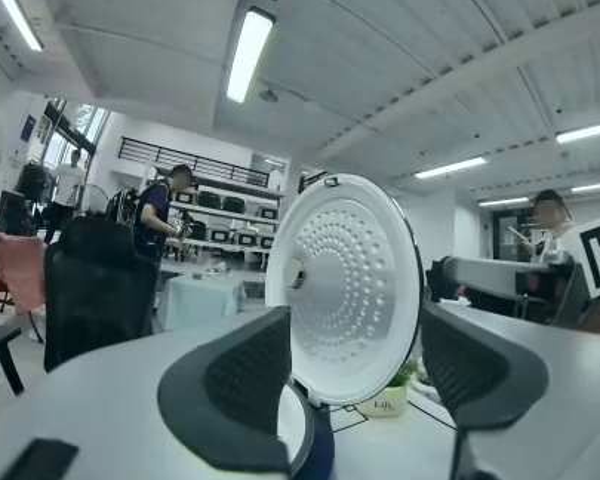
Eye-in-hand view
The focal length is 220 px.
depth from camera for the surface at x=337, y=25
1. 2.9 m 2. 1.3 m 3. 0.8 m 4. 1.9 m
2
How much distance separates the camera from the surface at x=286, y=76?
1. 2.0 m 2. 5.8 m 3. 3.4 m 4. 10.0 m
1
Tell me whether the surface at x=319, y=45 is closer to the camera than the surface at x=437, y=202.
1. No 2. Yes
2
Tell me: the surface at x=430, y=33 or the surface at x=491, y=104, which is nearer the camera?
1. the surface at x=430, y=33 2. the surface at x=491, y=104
1
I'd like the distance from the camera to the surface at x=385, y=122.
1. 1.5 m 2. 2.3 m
2
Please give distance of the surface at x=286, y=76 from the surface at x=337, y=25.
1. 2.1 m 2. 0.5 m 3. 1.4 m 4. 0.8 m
4
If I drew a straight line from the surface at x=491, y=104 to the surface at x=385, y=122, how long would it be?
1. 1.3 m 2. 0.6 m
1
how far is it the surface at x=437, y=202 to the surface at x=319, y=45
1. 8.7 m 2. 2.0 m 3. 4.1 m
3
